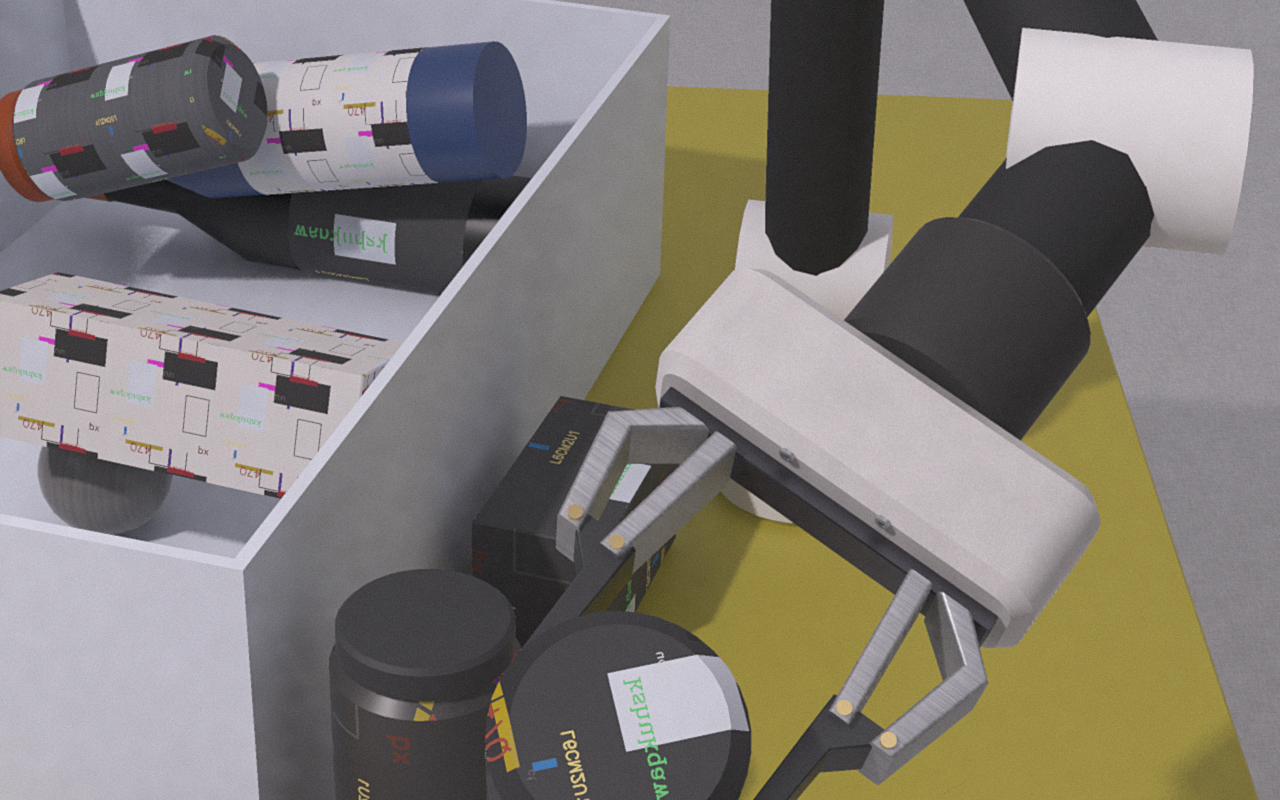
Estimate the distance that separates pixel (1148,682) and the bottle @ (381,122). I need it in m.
0.508

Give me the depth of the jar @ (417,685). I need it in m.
0.801

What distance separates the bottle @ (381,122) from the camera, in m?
1.213

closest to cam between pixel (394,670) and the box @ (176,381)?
pixel (394,670)

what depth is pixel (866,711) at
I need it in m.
1.009

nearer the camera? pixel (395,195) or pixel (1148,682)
pixel (1148,682)

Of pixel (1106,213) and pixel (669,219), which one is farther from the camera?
pixel (669,219)

